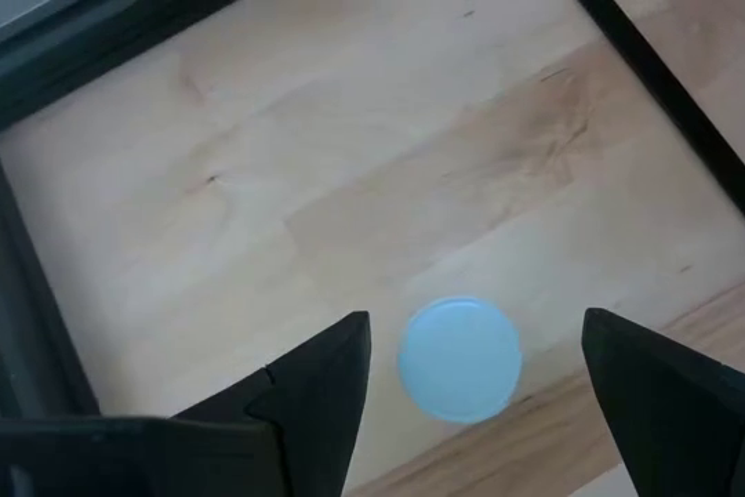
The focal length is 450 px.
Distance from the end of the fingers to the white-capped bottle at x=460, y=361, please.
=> About 1.9 cm
